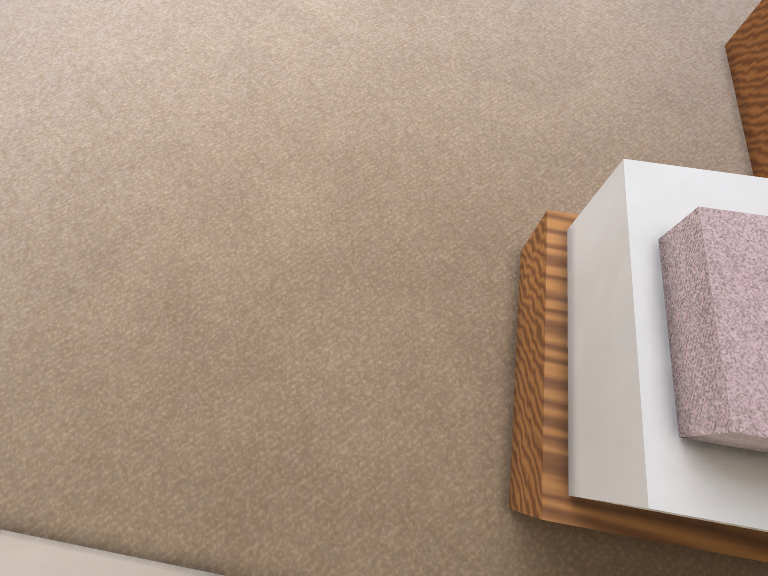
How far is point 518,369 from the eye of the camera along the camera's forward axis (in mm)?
1084

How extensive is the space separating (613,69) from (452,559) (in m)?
1.721

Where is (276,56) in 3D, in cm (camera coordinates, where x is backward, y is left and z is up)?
(-158.0, 40.9, 88.2)

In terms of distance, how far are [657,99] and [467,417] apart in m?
1.353

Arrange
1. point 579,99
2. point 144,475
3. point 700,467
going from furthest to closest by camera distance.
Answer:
point 579,99
point 144,475
point 700,467

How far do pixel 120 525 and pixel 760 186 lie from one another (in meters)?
1.518

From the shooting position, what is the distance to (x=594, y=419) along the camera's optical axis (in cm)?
74.4

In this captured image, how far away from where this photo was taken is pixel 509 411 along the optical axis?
3.515ft

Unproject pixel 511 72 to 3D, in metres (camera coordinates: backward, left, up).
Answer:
(-1.554, -0.478, 0.807)

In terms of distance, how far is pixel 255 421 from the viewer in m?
1.058

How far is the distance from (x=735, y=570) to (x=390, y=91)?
166.1 cm

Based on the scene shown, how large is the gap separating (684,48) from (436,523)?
1.922 meters

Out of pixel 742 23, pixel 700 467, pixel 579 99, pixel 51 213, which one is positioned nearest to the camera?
pixel 700 467

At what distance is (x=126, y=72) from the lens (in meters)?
1.542

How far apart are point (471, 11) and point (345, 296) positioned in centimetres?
133.7

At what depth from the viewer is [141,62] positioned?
156.3cm

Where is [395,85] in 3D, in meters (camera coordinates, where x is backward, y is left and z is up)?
(-1.524, -0.042, 0.744)

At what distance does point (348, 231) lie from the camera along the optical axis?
1.279 metres

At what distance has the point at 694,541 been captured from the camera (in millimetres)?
769

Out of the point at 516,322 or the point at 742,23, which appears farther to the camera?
the point at 742,23

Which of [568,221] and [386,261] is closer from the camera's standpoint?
[568,221]

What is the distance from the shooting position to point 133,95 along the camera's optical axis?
1.497 metres

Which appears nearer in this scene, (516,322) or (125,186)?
(516,322)
